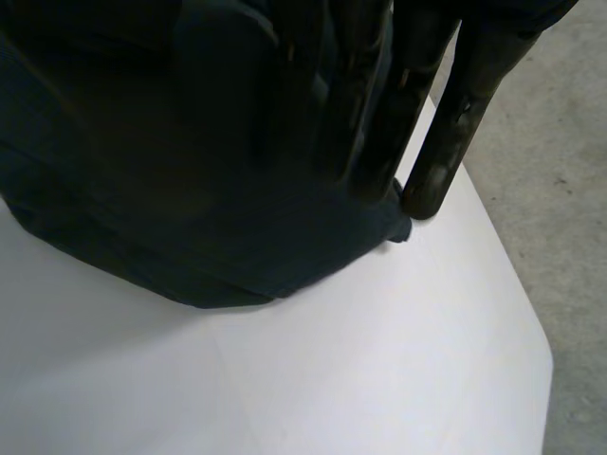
Question: Compute the depth of point (577, 388) in camera coordinates. Roughly is fine.
Answer: roughly 22 in

Question: When you look at this picture and think about how far things are from the camera, which would you say is nearer, point (580, 113) or point (513, 252)?
Answer: point (580, 113)

Question: Please estimate how far point (577, 388) lies from point (565, 124). Roughly is fine.
Answer: roughly 15 in

Question: Point (513, 252) is how far from point (477, 137)? Roughly is fine.
Answer: roughly 7 in

Question: What's the range from the camera to point (565, 124)? Roughly is fine.
Answer: roughly 20 in

Question: What is the distance between the camera and point (560, 102)? Roughly is fine.
Answer: roughly 20 in

